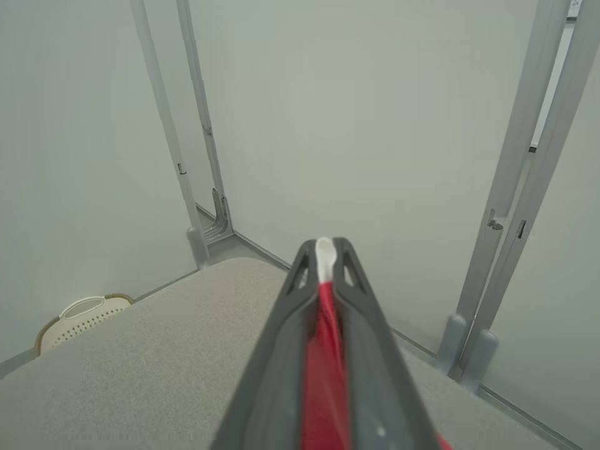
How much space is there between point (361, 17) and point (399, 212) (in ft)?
1.268

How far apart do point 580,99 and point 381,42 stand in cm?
32.8

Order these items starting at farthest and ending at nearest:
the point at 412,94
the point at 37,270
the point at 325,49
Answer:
the point at 37,270, the point at 325,49, the point at 412,94

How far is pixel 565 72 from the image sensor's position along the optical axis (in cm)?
38.0

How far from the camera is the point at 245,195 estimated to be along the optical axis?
1.134 meters

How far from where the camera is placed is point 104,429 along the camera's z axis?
14.40 inches

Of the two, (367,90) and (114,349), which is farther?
(367,90)

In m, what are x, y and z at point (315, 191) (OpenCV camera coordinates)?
(0.044, -0.090, 0.840)

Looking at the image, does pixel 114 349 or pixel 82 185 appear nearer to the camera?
pixel 114 349

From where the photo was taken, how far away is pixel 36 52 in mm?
626

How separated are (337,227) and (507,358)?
0.470m

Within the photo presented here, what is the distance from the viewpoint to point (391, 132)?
23.85 inches

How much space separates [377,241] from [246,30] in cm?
64.1

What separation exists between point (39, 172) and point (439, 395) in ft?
2.943

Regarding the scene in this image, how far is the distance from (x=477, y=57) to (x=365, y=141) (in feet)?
0.843

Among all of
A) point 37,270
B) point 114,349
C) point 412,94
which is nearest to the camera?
point 114,349

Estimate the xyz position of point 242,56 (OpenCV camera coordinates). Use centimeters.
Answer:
(-15.7, -46.5, 85.6)

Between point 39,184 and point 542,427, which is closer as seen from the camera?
point 542,427

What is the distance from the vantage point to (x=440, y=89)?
51.0 centimetres

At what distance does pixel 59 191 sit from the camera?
0.744 meters

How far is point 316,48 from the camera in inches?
26.15

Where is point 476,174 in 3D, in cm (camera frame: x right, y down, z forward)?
(30.4, -8.7, 51.6)

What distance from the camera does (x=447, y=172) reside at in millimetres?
554
